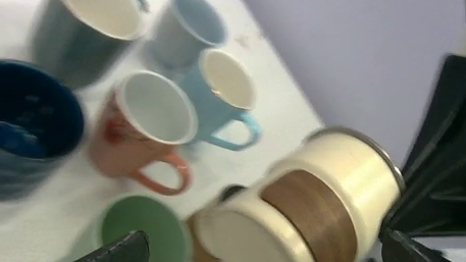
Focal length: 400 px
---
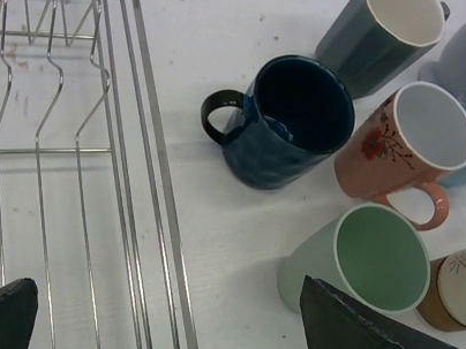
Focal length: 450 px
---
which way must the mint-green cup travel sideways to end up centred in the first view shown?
right

